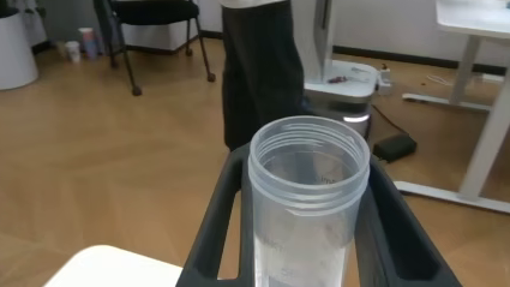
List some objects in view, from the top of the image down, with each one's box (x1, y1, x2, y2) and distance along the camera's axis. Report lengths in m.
- white paper cup: [65, 41, 82, 62], 2.743 m
- black power adapter: [373, 132, 418, 163], 1.830 m

